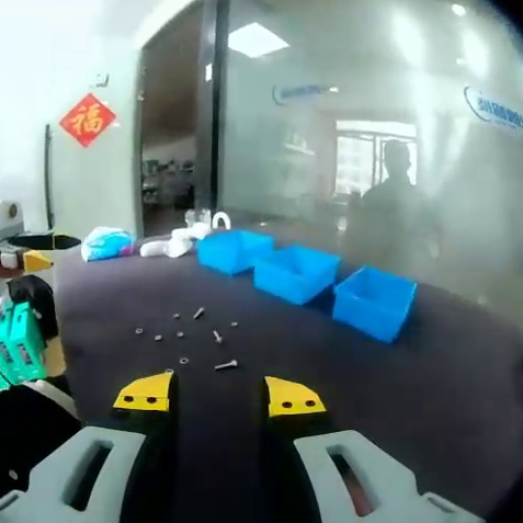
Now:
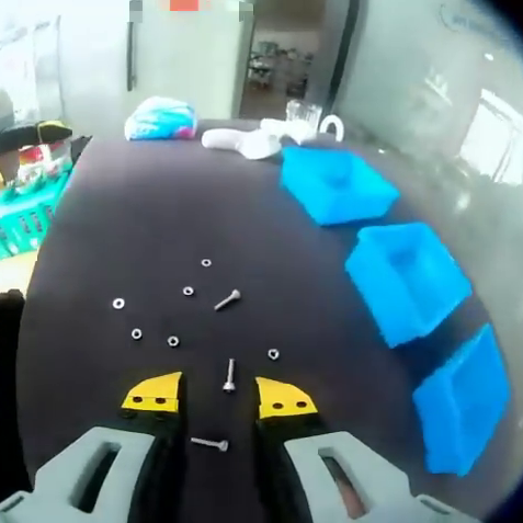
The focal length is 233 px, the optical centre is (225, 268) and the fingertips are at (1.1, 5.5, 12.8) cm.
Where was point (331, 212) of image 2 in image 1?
[236, 264]
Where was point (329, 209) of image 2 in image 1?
[234, 262]
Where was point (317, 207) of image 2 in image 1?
[227, 265]
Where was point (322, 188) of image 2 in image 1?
[227, 252]
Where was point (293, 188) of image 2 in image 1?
[208, 262]
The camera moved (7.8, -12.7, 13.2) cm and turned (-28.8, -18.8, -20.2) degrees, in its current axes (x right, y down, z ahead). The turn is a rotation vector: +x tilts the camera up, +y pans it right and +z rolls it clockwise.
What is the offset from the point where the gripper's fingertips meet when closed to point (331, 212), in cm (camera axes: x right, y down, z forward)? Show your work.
Same point in image 1: (236, 264)
Lens distortion: too large to triangulate
Estimated depth ≈ 26.0 cm
Right of the camera ≈ 13.1 cm
Down from the camera ≈ -7.0 cm
Offset = (right, down, depth) − fingertips = (13.1, -7.0, 26.0) − (1.1, 5.5, 12.8) = (12.0, -12.5, 13.2) cm
Between the fingers? no
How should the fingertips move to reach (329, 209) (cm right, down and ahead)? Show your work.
Same point in image 1: (234, 262)
Lens distortion: too large to triangulate
Estimated depth ≈ 25.6 cm
Right of the camera ≈ 12.6 cm
Down from the camera ≈ -7.1 cm
Offset = (right, down, depth) − fingertips = (12.6, -7.1, 25.6) − (1.1, 5.5, 12.8) = (11.5, -12.6, 12.8) cm
Between the fingers? no
